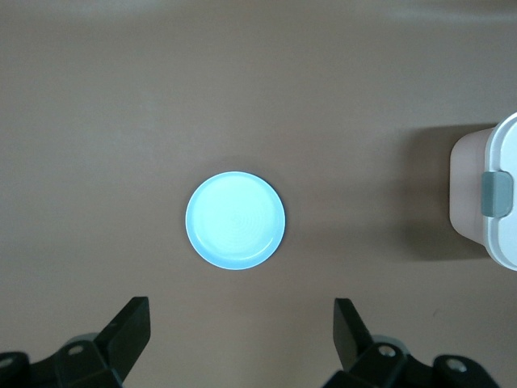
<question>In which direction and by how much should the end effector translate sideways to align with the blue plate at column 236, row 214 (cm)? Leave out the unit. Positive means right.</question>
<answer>-3.8</answer>
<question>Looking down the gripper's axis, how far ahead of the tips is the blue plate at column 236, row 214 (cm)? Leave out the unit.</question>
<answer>43.3</answer>
